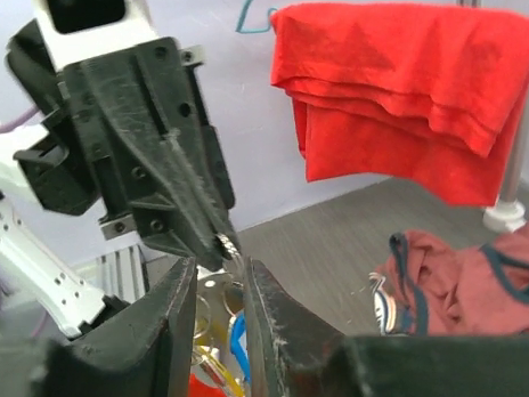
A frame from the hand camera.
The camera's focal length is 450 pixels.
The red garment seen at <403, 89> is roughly 11.8 in across.
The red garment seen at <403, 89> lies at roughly 21.5 in from the camera.
